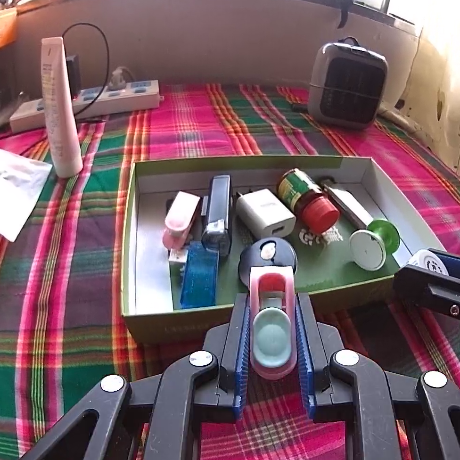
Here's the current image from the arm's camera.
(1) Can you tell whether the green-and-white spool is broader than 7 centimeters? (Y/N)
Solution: N
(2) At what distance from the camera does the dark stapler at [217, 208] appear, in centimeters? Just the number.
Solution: 21.3
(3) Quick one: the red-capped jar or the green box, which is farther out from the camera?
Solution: red-capped jar
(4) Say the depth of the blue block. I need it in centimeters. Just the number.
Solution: 17.9
